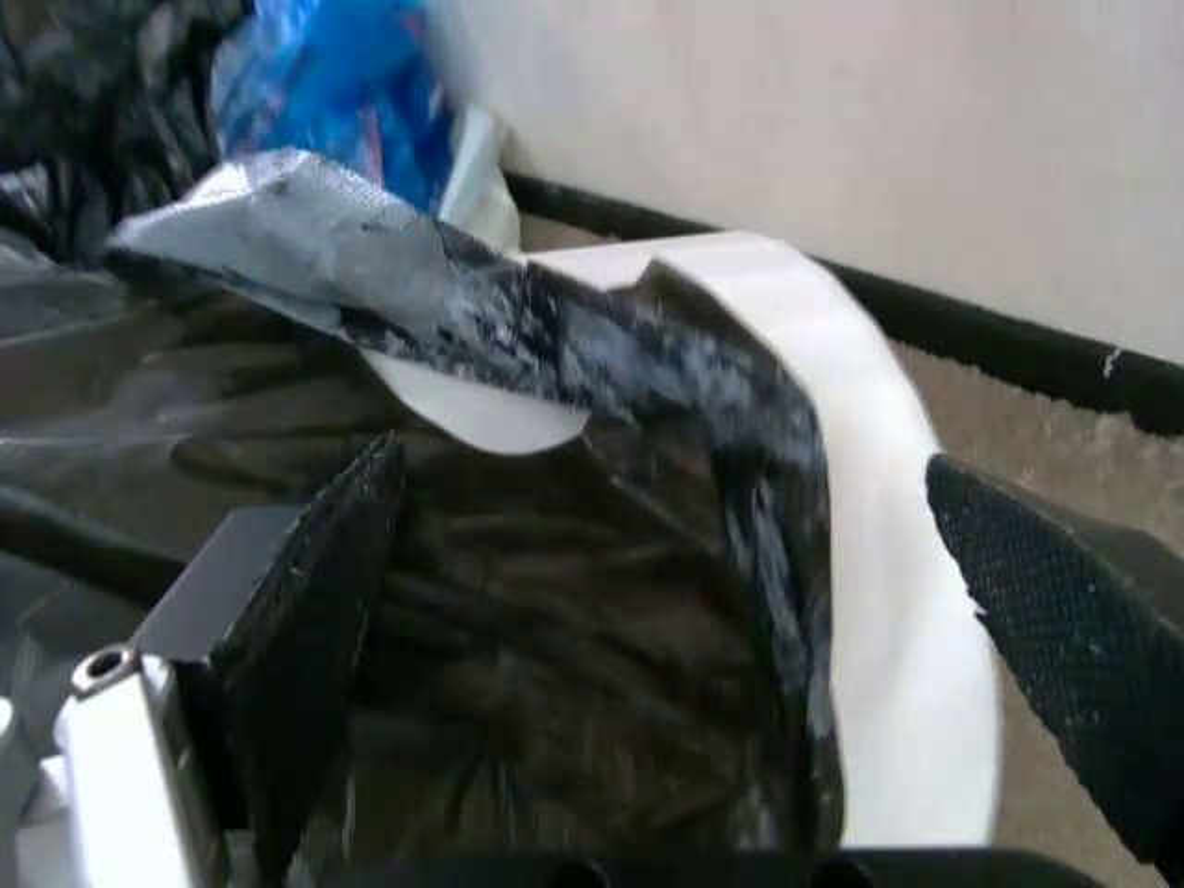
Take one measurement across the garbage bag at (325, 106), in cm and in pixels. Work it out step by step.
Actual size ≈ 26.9 cm
Opposite edges: (213, 106), (448, 106)
Apparent size = 448 − 213 = 235 px
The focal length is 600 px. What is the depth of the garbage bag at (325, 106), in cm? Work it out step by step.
Depth = focal length × actual size / apparent size = 600 × 26.9 / 235 = 68.7 cm
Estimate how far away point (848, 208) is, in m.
0.50
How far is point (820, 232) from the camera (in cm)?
54.1
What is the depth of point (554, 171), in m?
0.79
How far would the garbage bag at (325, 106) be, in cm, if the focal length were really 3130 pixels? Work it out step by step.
Depth = focal length × actual size / apparent size = 3130 × 26.9 / 235 = 358.3 cm
